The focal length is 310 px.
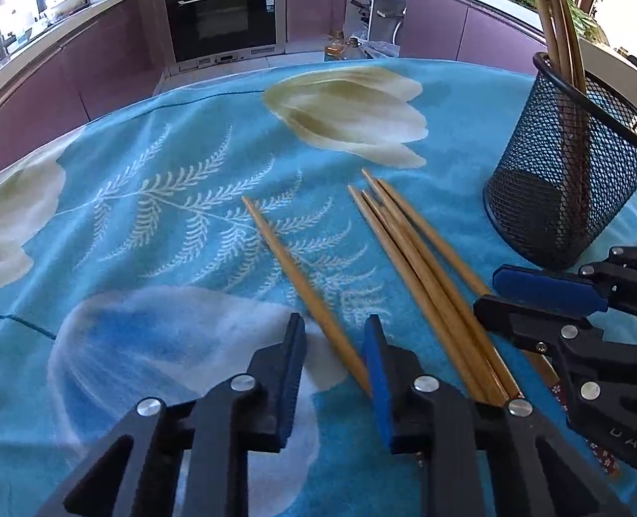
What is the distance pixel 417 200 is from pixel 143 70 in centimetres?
192.2

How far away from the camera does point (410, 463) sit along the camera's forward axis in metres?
0.098

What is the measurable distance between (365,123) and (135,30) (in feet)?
6.153

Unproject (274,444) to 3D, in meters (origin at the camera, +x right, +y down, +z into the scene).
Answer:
(-0.011, 0.047, 0.068)

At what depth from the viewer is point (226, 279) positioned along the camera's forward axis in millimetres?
141

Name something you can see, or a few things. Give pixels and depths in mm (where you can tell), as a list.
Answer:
- single chopstick (301, 289): 139 mm
- black mesh cup (569, 172)
- cloth-covered table (126, 224): 154 mm
- oven (223, 15): 1614 mm

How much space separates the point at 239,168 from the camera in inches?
7.10

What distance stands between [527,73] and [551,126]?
0.770 metres

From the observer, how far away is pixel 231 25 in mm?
1704

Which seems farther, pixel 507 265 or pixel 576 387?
pixel 507 265

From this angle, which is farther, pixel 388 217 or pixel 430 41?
pixel 430 41

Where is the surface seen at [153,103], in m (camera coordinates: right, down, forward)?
(-0.134, -0.122, 0.203)

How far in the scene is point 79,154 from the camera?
18.0cm

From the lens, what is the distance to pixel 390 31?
125.9 centimetres

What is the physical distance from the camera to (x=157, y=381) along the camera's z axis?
0.371ft

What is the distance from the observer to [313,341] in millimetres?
127

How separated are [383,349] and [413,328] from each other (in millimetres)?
38

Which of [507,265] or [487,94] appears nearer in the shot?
[507,265]
